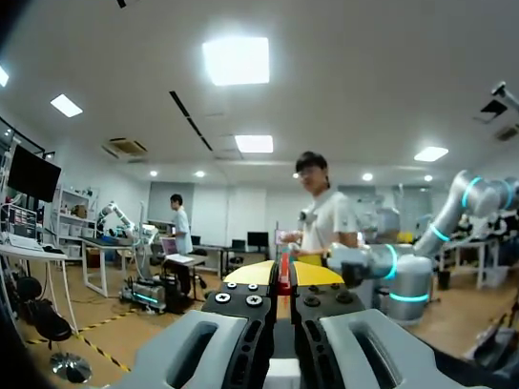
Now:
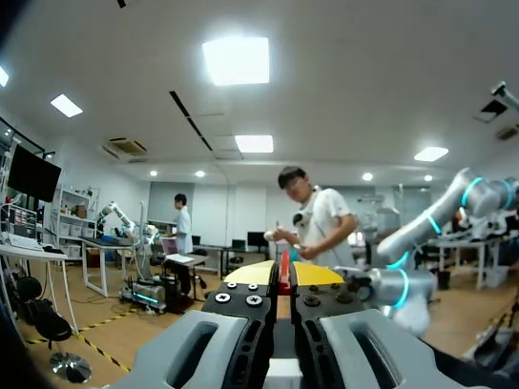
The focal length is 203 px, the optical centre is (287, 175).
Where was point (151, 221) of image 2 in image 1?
[150, 221]
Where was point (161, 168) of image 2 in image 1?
[161, 168]
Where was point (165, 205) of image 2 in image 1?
[164, 205]
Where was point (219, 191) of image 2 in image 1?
[219, 191]
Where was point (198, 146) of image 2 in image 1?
[198, 146]
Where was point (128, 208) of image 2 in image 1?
[128, 208]
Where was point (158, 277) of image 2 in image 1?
[158, 277]
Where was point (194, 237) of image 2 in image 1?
[193, 237]
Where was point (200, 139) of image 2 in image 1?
[200, 139]
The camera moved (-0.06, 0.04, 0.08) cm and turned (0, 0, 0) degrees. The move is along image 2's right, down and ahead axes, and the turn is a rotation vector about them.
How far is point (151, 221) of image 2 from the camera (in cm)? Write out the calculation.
Match in image 1: (150, 221)
Lens distortion: too large to triangulate
Depth ≈ 514.5 cm
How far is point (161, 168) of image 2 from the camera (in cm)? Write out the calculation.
Match in image 1: (161, 168)
Lens distortion: too large to triangulate
Depth ≈ 419.2 cm
